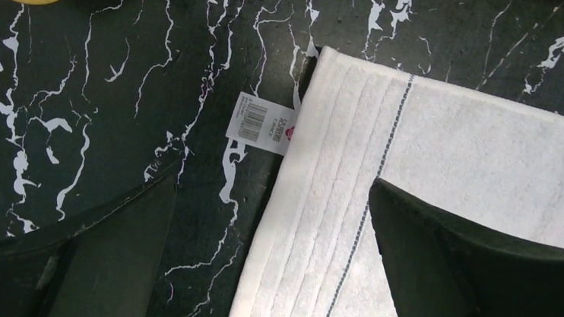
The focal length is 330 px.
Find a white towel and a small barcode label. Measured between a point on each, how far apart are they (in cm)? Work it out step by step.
White towel: pixel (499, 160), depth ≈ 22.1 cm
Small barcode label: pixel (252, 122), depth ≈ 20.4 cm
Gap in the image plane ≈ 16.8 cm
Depth gap = 22.1 − 20.4 = 1.7 cm
Distance = √(gap in the image plane² + depth gap²) = √(16.8² + 1.7²) = 16.9 cm
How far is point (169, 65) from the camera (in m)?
0.193
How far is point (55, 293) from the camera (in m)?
0.071
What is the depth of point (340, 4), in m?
0.191
